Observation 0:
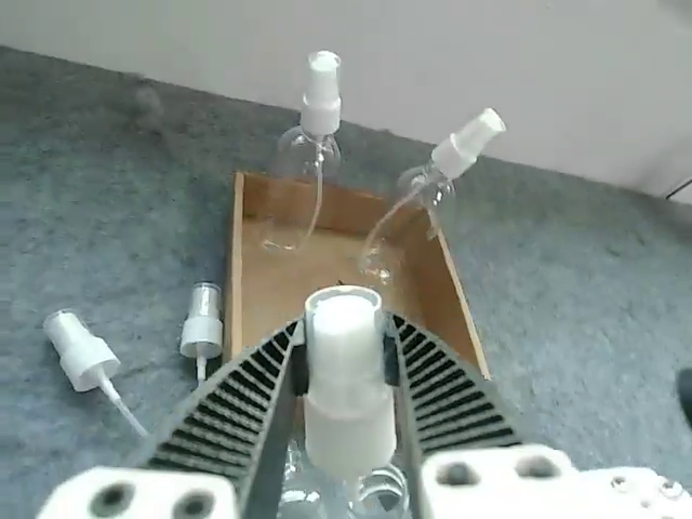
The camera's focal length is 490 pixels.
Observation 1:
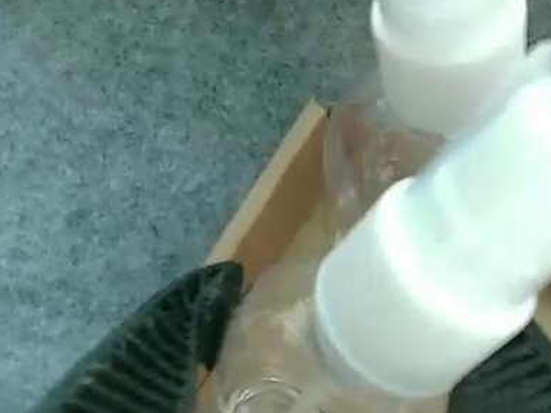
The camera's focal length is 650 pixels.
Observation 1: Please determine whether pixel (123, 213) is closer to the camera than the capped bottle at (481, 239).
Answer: no
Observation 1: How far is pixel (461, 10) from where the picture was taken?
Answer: ~8.0 cm
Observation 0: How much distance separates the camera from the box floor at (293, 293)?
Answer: ~33.0 cm
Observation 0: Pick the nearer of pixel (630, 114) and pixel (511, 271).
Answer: pixel (511, 271)
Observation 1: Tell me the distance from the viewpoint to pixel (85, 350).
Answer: ~19.5 cm
